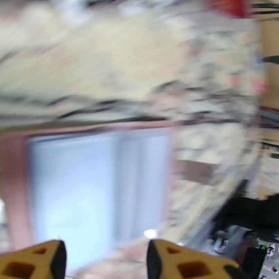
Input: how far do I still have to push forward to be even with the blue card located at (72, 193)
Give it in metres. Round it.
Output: 0.05
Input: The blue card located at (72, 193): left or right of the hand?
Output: left
